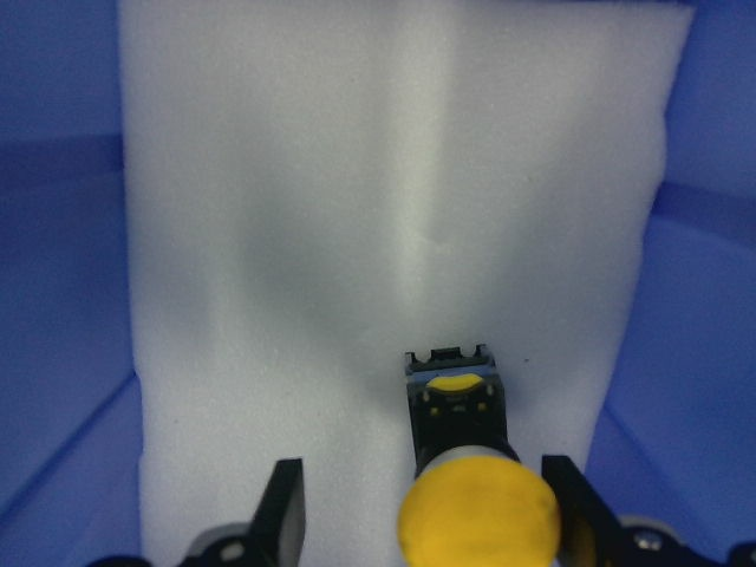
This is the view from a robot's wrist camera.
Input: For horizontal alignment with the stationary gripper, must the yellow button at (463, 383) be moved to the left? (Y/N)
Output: Y.
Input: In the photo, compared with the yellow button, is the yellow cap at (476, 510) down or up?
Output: Down.
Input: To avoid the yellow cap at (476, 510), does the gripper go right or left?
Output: Left.
